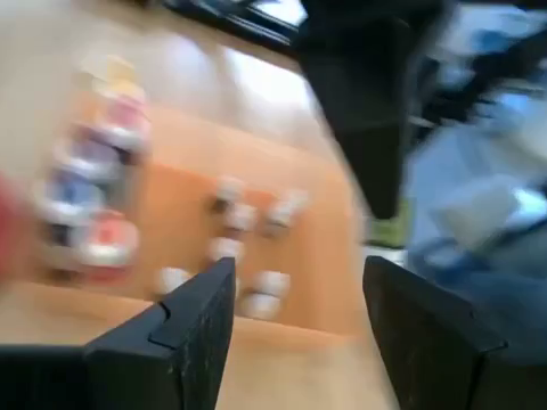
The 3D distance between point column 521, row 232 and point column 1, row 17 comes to 118.1 centimeters.
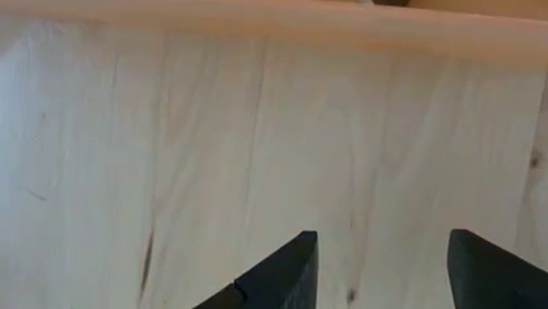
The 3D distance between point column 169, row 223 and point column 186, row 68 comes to 6.2 centimeters.
